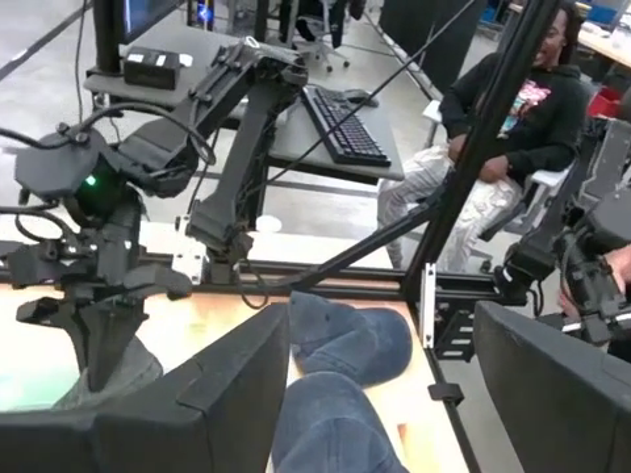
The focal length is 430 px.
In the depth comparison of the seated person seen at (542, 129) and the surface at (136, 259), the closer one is the surface at (136, 259).
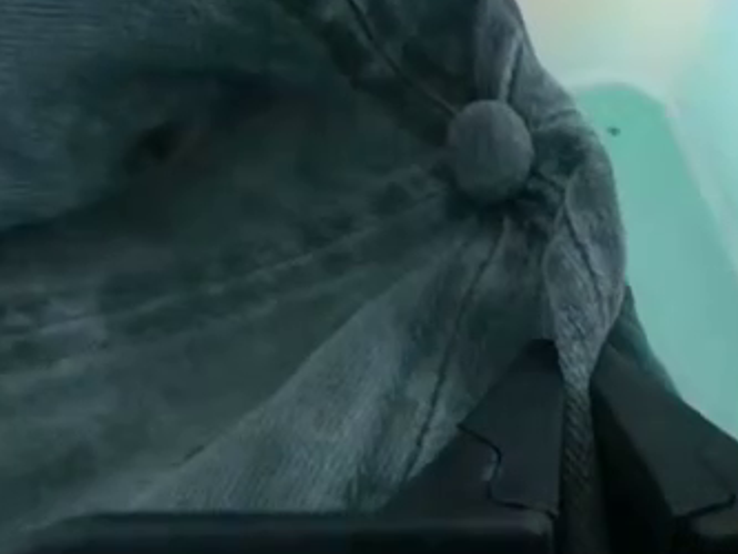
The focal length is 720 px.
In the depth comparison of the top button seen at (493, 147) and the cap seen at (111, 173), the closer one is the top button.
